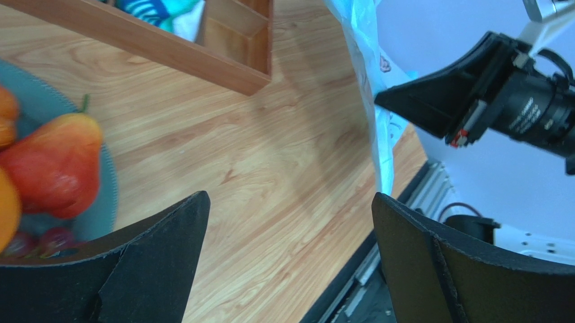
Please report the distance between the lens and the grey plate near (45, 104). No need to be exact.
23 cm.
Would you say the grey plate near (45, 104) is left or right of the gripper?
Left.
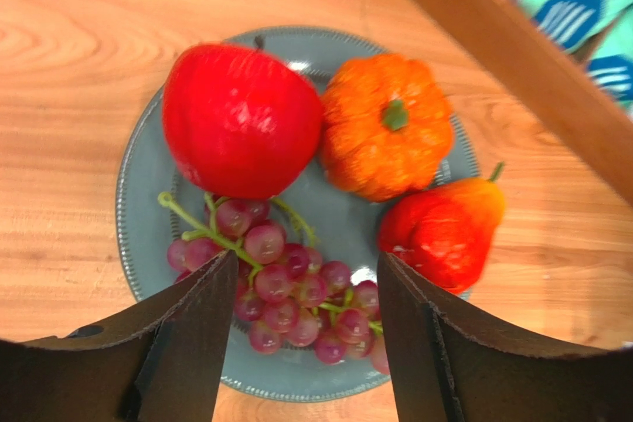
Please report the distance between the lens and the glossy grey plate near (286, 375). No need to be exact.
21 cm.
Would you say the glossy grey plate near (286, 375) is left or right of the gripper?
Left.
